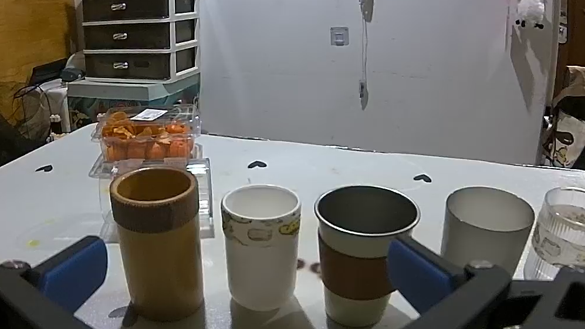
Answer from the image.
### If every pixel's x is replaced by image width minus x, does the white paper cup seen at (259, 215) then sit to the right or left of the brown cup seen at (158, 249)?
left

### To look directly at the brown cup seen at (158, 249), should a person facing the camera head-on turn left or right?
right

